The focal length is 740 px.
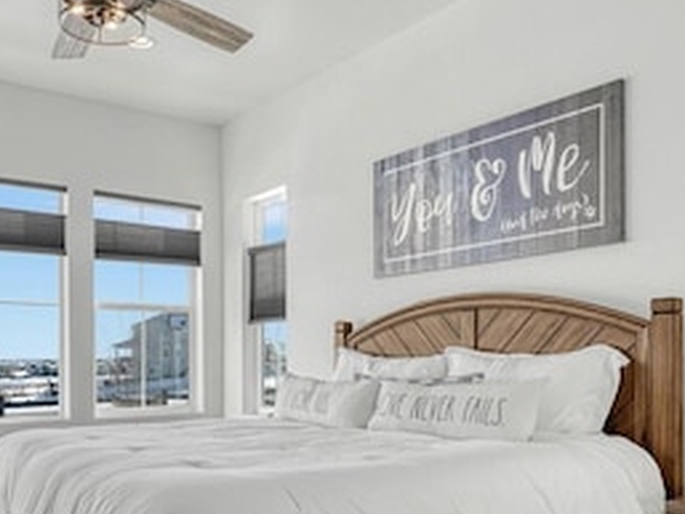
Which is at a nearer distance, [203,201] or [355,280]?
[355,280]

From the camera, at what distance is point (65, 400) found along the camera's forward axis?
4.88 m

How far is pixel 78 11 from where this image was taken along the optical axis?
8.21ft

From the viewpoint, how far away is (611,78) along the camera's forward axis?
135 inches

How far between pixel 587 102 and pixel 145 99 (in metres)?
3.11

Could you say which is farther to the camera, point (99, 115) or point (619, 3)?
point (99, 115)

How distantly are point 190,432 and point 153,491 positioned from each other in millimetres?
1273

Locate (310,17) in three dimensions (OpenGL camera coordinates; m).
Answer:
(-0.20, 1.27, -4.19)

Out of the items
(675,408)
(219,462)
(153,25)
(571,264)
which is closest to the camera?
(219,462)

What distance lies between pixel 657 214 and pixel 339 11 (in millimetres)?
1976

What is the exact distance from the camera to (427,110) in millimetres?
4257

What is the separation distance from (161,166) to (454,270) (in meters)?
2.61

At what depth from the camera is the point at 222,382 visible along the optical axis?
5.67m

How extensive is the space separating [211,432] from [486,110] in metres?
2.16

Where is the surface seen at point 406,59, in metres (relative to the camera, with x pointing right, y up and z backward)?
(0.34, 1.09, -4.42)

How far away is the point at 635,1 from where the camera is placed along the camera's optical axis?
3.36 m

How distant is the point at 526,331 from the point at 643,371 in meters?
0.61

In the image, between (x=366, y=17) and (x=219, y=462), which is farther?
(x=366, y=17)

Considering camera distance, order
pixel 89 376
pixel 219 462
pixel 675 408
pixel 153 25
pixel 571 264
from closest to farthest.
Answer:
pixel 219 462, pixel 675 408, pixel 571 264, pixel 153 25, pixel 89 376

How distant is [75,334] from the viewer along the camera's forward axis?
496 cm

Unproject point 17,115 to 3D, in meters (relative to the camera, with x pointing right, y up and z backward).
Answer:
(-2.18, 0.92, -4.88)

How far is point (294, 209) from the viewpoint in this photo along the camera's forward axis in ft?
16.9

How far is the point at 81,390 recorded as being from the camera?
4.90 meters
